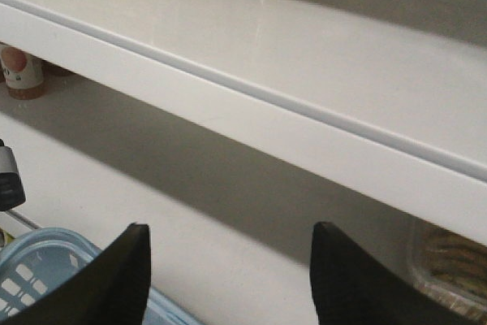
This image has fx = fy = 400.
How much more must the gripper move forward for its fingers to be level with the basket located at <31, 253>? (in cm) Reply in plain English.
In the pointing direction, the distance still to close between the jaws and the basket located at <31, 253> is 17.2 cm.
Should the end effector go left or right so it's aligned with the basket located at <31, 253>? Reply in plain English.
The side of the gripper that the basket located at <31, 253> is on is the left.
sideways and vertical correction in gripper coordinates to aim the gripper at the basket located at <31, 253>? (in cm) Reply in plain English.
Aligning the claw with the basket located at <31, 253> in the gripper's frame takes 15.7 cm to the left and 11.9 cm down.
